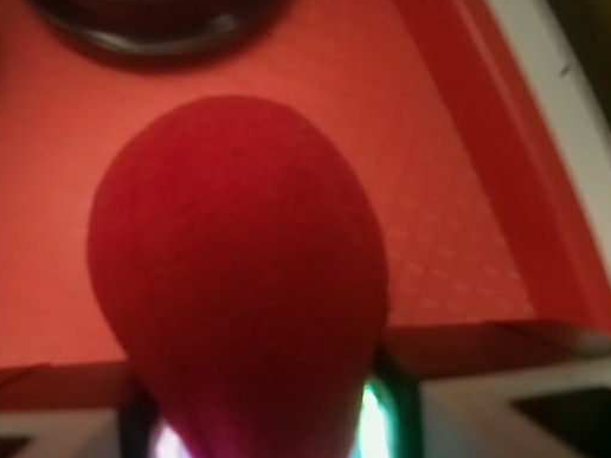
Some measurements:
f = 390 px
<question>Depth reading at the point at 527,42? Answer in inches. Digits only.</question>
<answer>5.6</answer>
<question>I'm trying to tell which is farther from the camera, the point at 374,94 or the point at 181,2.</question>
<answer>point at 374,94</answer>
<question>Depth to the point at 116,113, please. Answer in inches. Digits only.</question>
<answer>4.2</answer>
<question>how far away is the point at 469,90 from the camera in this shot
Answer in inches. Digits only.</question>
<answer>4.8</answer>
